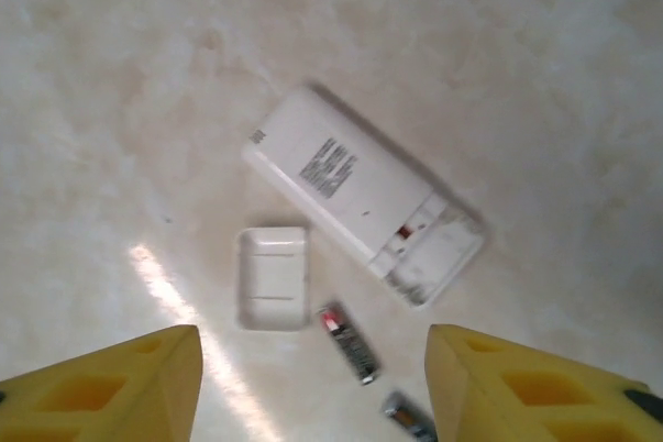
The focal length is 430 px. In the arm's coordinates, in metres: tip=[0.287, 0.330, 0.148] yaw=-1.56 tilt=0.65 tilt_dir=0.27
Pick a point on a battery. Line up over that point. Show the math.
Battery: pixel (336, 321)
Going straight down, the gripper lands at: (361, 293)
Error right in the picture ≈ -0.012 m
Error up in the picture ≈ -0.014 m
Picture right, in the arm's axes = (cos(yaw), sin(yaw)) = (cos(-1.56), sin(-1.56)) = (0.011, -1.000)
Picture up, in the arm's axes = (-sin(yaw), cos(yaw)) = (1.000, 0.011)
Move = error right * picture right + error up * picture up = -0.012 * (0.011, -1.000) + (-0.014) * (1.000, 0.011) = (-0.014, 0.012) m
Goal = tip + move = (0.287, 0.330) + (-0.014, 0.012) = (0.273, 0.342) m
Length of the move = sqrt((-0.014)^2 + 0.012^2) = 0.018 m
Already lined up (within 0.02 m)? 0.018 < 0.02, so yes
